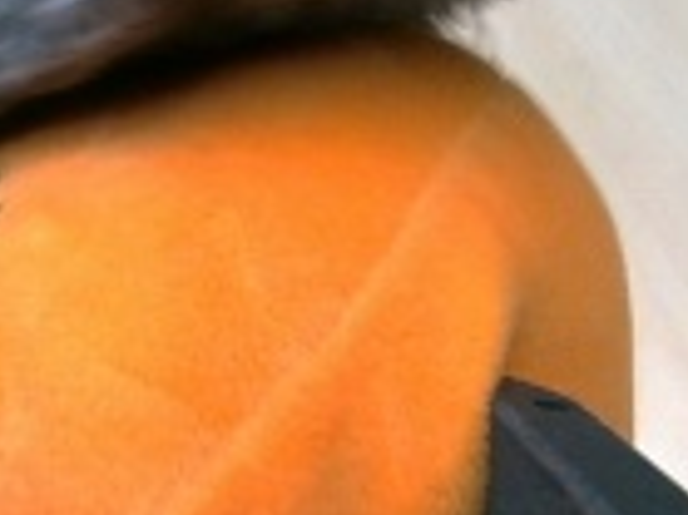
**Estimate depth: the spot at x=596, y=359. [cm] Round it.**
It's roughly 12 cm from the lens.

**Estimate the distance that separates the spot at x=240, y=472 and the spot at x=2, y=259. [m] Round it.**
Around 0.03 m.

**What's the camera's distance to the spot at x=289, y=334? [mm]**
Somewhere near 88 mm.

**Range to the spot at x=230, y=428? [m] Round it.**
Somewhere near 0.08 m.

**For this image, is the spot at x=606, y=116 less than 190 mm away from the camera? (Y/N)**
N

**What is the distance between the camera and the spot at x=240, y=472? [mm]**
The spot at x=240, y=472 sits about 81 mm away.

